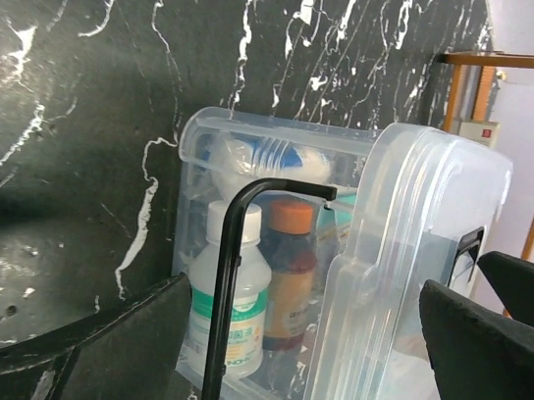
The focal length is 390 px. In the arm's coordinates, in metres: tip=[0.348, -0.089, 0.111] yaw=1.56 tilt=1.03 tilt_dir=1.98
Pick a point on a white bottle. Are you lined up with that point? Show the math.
White bottle: pixel (242, 362)
Spot straight below the gripper: (302, 286)
Error right in the image ≈ 0.010 m (measured parallel to the ground, though from here the point appears left of the landing spot)
Error up in the image ≈ -0.078 m
Image right, in the arm's axes = (cos(yaw), sin(yaw)) = (cos(1.56), sin(1.56)) = (0.011, 1.000)
Image up, in the arm's axes = (-sin(yaw), cos(yaw)) = (-1.000, 0.011)
Move = error right * image right + error up * image up = 0.010 * (0.011, 1.000) + (-0.078) * (-1.000, 0.011) = (0.078, 0.009) m
Goal = tip + move = (0.348, -0.089) + (0.078, 0.009) = (0.426, -0.080) m
Distance to move = sqrt(0.078^2 + 0.009^2) = 0.079 m
Lined up (within 0.02 m)? 0.079 >= 0.02, so no
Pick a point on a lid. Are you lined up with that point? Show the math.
Lid: pixel (214, 223)
Spot straight below the gripper: (302, 286)
Error right in the image ≈ 0.022 m (measured parallel to the ground, though from here the point appears left of the landing spot)
Error up in the image ≈ -0.002 m
Image right, in the arm's axes = (cos(yaw), sin(yaw)) = (cos(1.56), sin(1.56)) = (0.011, 1.000)
Image up, in the arm's axes = (-sin(yaw), cos(yaw)) = (-1.000, 0.011)
Move = error right * image right + error up * image up = 0.022 * (0.011, 1.000) + (-0.002) * (-1.000, 0.011) = (0.002, 0.022) m
Goal = tip + move = (0.348, -0.089) + (0.002, 0.022) = (0.350, -0.067) m
Distance to move = sqrt(0.002^2 + 0.022^2) = 0.022 m
Lined up (within 0.02 m)? 0.022 >= 0.02, so no
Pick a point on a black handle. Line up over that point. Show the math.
Black handle: pixel (237, 211)
Spot straight below the gripper: (302, 286)
Error right in the image ≈ -0.003 m
Error up in the image ≈ 0.026 m
Image right, in the arm's axes = (cos(yaw), sin(yaw)) = (cos(1.56), sin(1.56)) = (0.011, 1.000)
Image up, in the arm's axes = (-sin(yaw), cos(yaw)) = (-1.000, 0.011)
Move = error right * image right + error up * image up = -0.003 * (0.011, 1.000) + 0.026 * (-1.000, 0.011) = (-0.026, -0.003) m
Goal = tip + move = (0.348, -0.089) + (-0.026, -0.003) = (0.322, -0.092) m
Distance to move = sqrt((-0.026)^2 + (-0.003)^2) = 0.026 m
Lined up already (within 0.02 m)? 0.026 >= 0.02, so no
